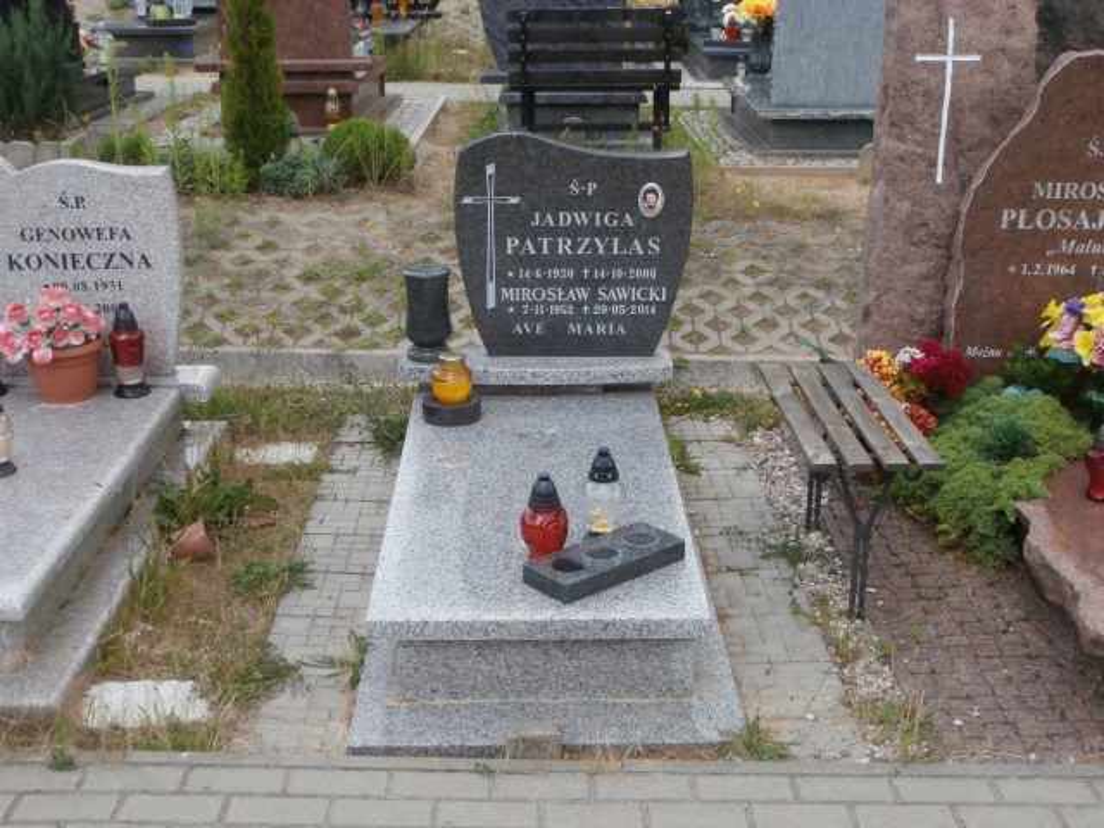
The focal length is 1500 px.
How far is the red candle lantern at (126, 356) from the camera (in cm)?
459.4
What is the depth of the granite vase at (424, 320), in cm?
447.0
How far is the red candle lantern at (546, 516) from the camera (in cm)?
338.1
